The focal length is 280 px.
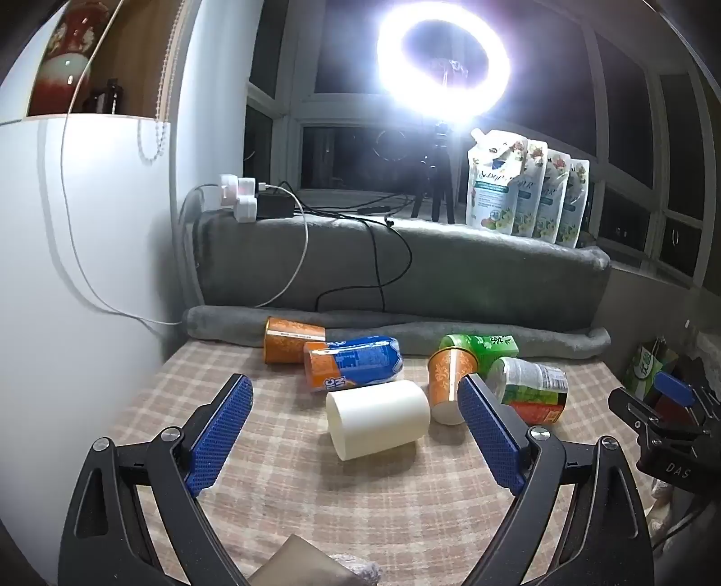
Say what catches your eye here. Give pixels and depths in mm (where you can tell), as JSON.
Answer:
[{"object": "plain cream cup", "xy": [377, 418], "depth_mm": 241}, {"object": "ring light", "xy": [444, 62]}, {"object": "checked cloth", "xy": [342, 504], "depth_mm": 207}, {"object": "green carton", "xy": [482, 347], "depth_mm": 363}, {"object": "orange patterned cup", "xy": [448, 381], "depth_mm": 301}]

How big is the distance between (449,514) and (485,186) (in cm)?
55.0

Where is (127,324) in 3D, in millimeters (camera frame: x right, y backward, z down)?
(-354, -322, 38)

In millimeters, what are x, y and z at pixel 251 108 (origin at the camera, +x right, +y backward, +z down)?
(-349, -726, -644)

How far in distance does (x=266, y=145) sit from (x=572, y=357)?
118.7 cm

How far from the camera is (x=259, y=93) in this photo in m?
0.652

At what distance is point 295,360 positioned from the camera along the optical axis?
0.378 metres

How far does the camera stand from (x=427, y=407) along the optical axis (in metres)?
0.261

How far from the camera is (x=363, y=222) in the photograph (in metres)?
0.414

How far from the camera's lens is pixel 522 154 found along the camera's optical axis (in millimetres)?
426

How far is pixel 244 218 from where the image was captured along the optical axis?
400mm

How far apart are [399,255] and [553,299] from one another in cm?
31.9

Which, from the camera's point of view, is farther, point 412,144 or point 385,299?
point 412,144

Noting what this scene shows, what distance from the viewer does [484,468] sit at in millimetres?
239

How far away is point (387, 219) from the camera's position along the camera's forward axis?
1.428 ft

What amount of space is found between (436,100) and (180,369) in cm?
62.9

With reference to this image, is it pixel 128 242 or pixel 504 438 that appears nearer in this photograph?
pixel 504 438
